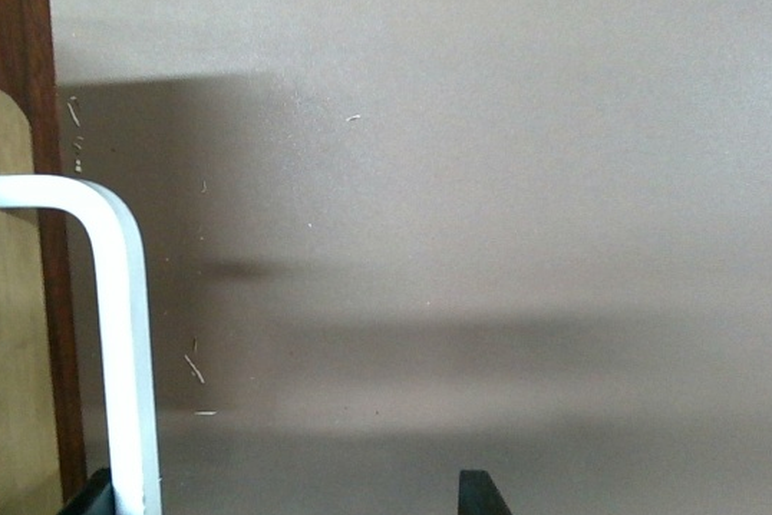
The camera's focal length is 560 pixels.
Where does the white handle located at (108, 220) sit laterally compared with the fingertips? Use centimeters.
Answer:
4.2 to the left
